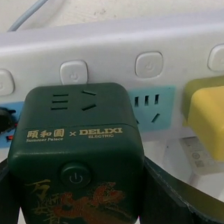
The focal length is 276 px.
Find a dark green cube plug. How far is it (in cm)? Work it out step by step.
Pixel: (76, 158)
Edges: (8, 161), (144, 155)
Span in the image = √((144 − 8)² + (161 − 155)²) = 136 px
Physical span ≈ 5.5 cm
Distance from the camera = focal length × physical span ÷ span in the image = 276 × 5.5 ÷ 136 = 11.2 cm
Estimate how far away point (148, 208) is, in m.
0.116
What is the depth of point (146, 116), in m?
0.166
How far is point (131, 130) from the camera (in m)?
0.115
